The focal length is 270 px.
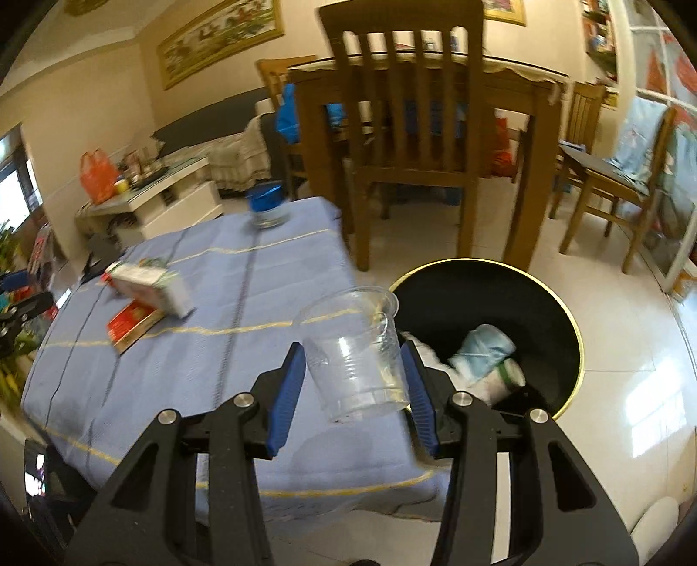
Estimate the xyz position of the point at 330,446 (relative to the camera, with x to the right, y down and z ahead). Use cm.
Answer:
(-1.4, 11.0, 15.3)

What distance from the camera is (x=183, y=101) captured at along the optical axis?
2166mm

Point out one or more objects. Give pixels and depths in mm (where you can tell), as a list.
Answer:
- clear cup (354,352)
- bin (566,313): 242 mm

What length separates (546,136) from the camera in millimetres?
518

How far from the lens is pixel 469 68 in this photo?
45.9 cm

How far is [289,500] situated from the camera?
0.407 ft

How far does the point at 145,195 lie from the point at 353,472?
1.50 m

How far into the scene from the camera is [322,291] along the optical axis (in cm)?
27.6

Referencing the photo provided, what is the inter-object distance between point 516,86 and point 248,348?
818 millimetres

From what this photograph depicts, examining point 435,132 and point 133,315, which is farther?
point 435,132

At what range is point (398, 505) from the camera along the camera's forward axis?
124mm

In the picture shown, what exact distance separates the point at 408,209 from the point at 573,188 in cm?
150.2

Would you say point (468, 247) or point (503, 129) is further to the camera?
point (503, 129)

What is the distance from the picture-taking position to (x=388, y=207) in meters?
1.32

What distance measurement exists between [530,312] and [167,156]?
3.41 metres

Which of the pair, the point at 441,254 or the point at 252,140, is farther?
the point at 252,140

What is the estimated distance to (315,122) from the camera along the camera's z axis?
741mm

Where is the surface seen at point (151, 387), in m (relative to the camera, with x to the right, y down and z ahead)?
(-0.190, 0.101, 0.186)
